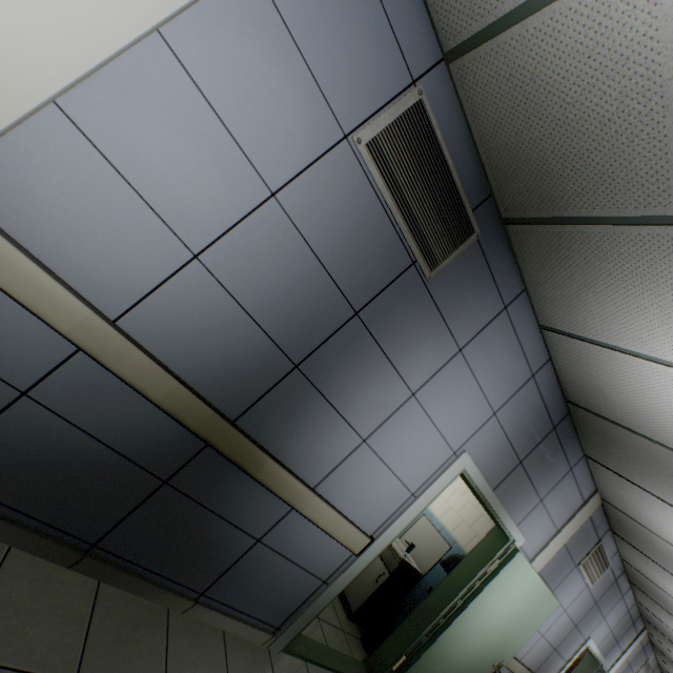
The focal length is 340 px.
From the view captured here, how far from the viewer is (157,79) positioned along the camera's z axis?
1.37 m

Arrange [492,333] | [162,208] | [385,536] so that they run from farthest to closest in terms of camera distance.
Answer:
[385,536], [492,333], [162,208]

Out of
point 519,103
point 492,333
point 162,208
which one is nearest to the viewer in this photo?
point 162,208

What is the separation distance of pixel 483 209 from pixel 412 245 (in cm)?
58

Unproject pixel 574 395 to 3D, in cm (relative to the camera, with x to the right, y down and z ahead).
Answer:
(216, 54, 305)

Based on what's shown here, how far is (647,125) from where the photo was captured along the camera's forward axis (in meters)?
1.32

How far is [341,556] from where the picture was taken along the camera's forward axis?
2674 millimetres

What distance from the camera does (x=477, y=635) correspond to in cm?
372

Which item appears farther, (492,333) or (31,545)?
(492,333)

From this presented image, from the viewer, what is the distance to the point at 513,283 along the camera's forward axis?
2525mm

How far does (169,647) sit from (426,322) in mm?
2504

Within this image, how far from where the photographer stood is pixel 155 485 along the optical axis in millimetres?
1884

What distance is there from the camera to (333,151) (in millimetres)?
1730

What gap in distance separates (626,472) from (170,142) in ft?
14.8

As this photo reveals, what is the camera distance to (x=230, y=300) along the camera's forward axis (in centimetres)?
175

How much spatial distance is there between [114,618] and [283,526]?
100 centimetres

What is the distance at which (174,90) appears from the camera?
1404 mm

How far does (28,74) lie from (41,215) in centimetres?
48

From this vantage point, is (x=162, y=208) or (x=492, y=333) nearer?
(x=162, y=208)

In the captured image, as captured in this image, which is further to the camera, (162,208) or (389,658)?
(389,658)

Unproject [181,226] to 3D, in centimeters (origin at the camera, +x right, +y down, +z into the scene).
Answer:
(-72, -51, 156)

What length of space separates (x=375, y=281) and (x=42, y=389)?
1.76 m

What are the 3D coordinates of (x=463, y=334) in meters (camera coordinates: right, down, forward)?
(0.93, -0.01, 2.48)
